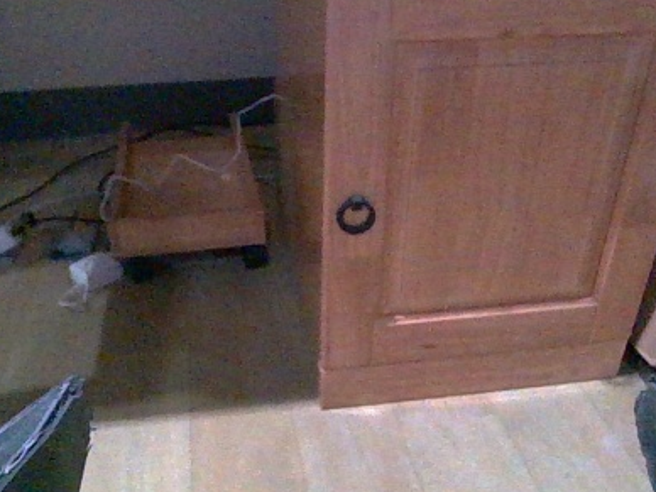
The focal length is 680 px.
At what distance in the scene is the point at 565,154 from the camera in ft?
2.381

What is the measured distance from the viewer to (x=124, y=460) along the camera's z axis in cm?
79.7

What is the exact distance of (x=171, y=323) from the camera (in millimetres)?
1040

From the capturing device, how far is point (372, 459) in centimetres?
81.0

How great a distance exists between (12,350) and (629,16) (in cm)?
91.1

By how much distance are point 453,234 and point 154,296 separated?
56.5 cm

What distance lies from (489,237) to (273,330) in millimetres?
404

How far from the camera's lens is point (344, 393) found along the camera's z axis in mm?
817

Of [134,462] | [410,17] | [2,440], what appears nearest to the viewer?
[2,440]

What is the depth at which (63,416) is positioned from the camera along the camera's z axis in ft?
0.288

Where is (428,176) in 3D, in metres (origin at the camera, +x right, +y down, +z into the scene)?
(0.105, -0.073, 0.715)

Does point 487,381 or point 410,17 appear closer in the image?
point 410,17

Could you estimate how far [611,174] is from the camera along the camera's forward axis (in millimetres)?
749

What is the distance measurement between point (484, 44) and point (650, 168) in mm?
250

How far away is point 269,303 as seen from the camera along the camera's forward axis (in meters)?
1.090

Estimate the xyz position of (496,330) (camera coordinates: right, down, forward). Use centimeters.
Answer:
(20.0, 10.1, 81.0)

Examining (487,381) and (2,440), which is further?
(487,381)
